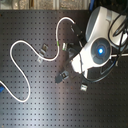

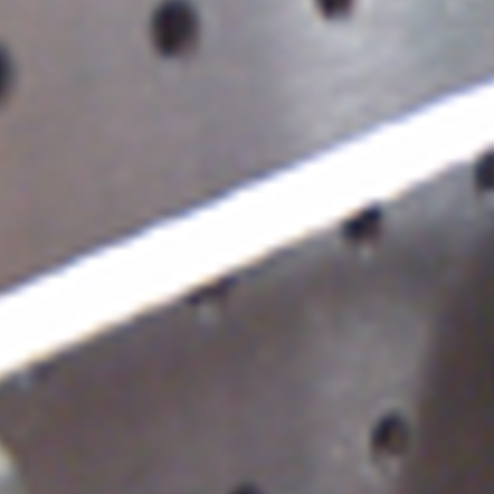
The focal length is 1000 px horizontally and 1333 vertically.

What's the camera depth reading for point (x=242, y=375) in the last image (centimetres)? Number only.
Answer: 13.3
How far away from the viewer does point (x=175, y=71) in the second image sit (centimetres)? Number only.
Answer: 12.6
